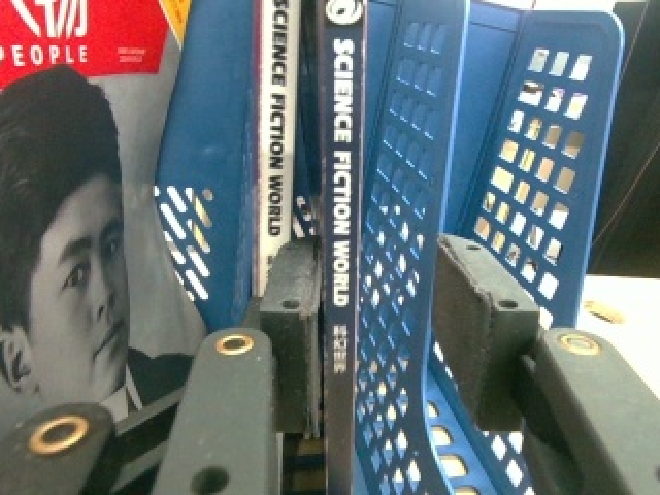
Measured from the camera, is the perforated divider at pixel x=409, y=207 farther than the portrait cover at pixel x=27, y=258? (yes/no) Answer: yes
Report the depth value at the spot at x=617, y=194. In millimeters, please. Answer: Somewhere near 1419 mm.
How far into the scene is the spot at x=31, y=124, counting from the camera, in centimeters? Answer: It's about 14.6 cm away.
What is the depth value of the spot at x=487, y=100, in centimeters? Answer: I'd estimate 29.1 cm.
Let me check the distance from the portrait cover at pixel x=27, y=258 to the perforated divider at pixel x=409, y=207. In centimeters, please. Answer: I get 16.5 cm.
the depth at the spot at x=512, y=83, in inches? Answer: I'd say 11.1 in.
